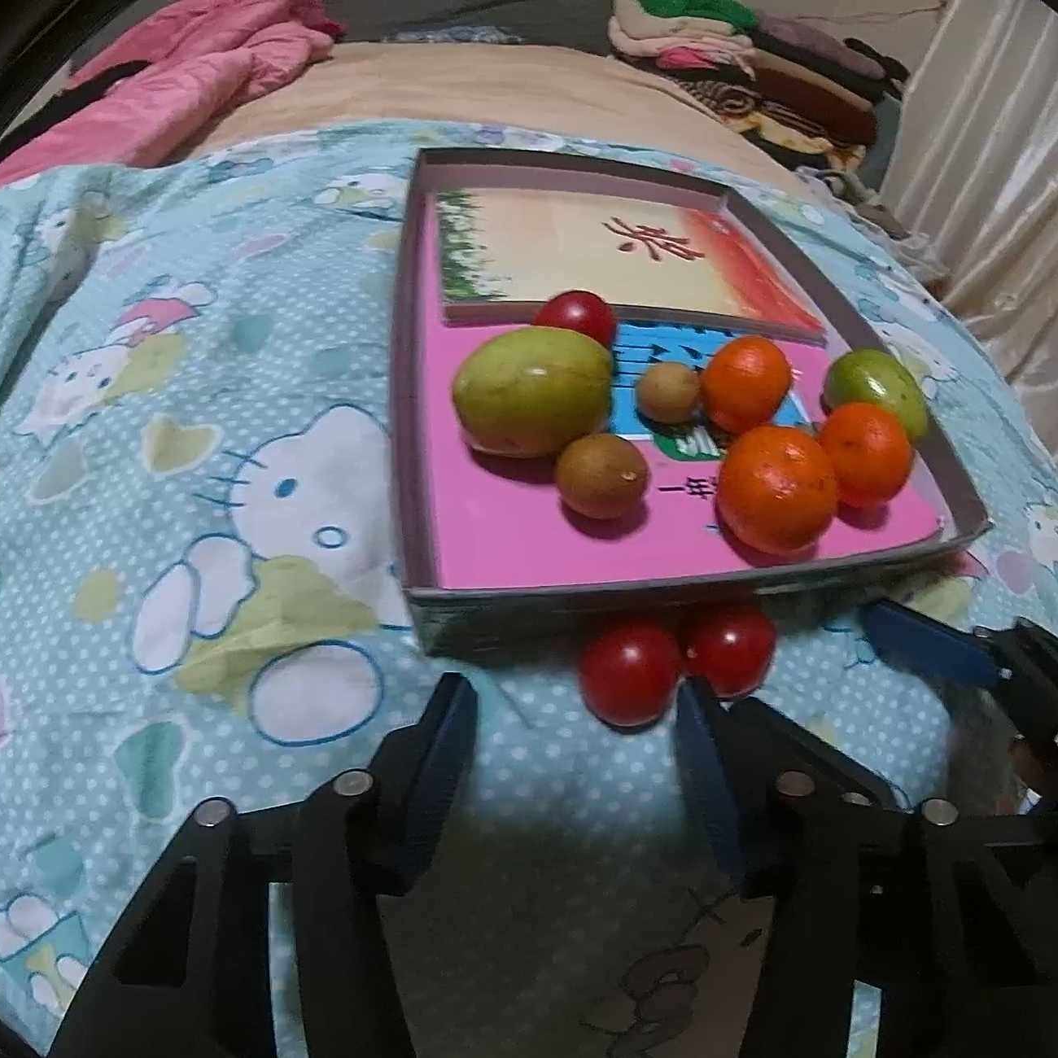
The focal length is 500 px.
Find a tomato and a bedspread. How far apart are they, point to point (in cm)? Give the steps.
Tomato: at (628, 670), depth ≈ 12.3 cm
Bedspread: at (181, 339), depth ≈ 14.7 cm
Offset in the image plane ≈ 21.6 cm
Depth offset = 14.7 - 12.3 = 2.4 cm
Distance = √(offset in the image plane² + depth offset²) = √(21.6² + 2.4²) = 21.7 cm
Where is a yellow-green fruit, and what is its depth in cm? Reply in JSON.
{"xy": [867, 376], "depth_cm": 18.2}
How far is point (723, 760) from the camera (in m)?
0.08
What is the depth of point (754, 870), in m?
0.06
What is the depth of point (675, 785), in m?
0.13
